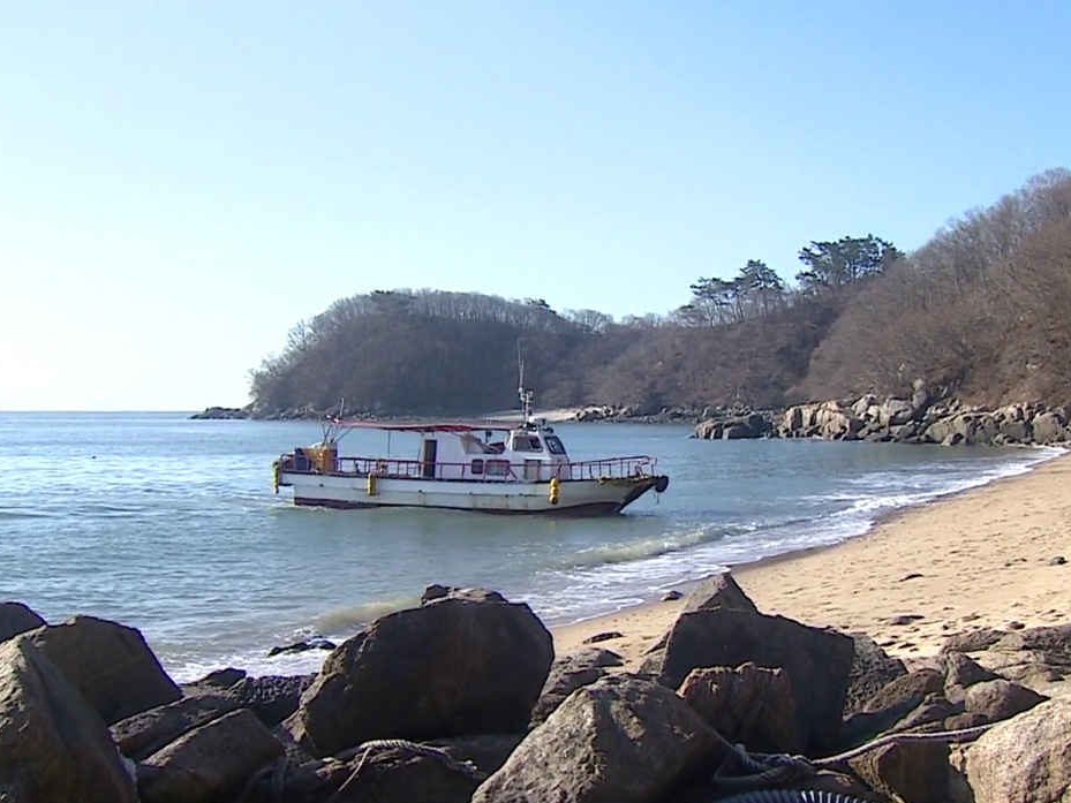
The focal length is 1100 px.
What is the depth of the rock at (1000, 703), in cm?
501.6
